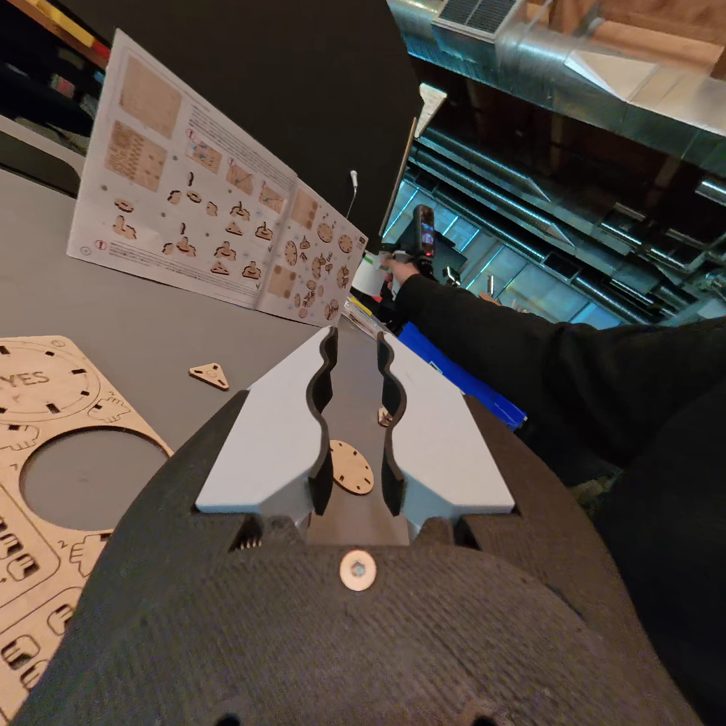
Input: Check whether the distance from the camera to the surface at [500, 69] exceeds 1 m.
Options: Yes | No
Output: Yes
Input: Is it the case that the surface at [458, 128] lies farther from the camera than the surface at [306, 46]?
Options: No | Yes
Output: Yes
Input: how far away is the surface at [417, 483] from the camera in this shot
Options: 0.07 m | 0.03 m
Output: 0.07 m
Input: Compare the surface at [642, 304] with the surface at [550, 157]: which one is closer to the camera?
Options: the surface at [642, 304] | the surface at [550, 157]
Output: the surface at [550, 157]
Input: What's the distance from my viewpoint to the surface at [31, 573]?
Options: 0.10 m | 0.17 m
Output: 0.10 m
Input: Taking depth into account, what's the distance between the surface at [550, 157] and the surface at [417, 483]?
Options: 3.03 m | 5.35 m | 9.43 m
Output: 5.35 m
